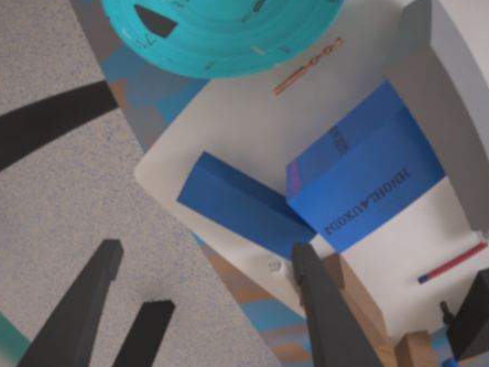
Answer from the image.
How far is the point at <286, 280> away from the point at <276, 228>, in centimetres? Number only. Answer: 6.5
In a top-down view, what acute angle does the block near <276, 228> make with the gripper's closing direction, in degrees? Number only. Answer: 27
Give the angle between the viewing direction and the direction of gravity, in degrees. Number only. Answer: 29
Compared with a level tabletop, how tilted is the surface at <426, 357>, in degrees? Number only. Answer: 90
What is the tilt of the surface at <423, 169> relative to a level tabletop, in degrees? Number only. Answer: 0
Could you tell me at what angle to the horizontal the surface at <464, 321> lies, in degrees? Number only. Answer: 90
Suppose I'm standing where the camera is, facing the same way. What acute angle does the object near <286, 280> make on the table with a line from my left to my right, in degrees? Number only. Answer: 61
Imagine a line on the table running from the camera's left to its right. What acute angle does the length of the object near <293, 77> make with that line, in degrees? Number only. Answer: 42
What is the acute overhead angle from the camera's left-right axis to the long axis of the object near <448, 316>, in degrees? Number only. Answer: 49
